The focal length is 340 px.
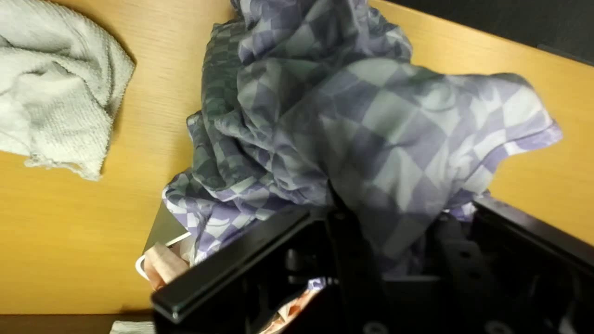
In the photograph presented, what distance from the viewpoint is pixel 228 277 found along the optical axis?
0.092 meters

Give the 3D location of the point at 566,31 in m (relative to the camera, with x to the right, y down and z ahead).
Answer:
(0.988, -0.497, 1.245)

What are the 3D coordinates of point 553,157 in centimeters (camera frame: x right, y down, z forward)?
(47.9, -1.8, 63.3)

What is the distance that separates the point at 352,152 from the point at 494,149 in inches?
2.22

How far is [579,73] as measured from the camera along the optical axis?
1.762 ft

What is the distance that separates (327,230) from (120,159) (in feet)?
1.665

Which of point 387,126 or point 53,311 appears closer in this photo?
point 387,126

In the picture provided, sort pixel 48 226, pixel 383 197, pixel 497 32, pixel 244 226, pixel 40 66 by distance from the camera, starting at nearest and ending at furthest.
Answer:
1. pixel 383 197
2. pixel 244 226
3. pixel 40 66
4. pixel 48 226
5. pixel 497 32

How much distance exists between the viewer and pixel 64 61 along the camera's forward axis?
1.357ft

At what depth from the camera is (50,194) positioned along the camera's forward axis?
556mm

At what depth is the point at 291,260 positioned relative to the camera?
0.120 m

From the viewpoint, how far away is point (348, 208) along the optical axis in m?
0.127

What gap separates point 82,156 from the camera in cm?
46.4

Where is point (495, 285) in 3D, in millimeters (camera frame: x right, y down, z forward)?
(48, 29, 83)

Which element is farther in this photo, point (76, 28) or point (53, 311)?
point (53, 311)

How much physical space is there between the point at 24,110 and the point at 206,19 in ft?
0.835

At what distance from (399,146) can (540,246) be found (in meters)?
0.051

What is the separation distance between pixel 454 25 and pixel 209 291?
0.510m

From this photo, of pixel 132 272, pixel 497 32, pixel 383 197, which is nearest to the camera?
pixel 383 197

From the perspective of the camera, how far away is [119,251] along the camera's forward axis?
0.645 m

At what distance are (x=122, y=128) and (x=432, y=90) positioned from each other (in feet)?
1.613

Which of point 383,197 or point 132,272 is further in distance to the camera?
point 132,272

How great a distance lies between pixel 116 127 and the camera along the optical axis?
50.3cm
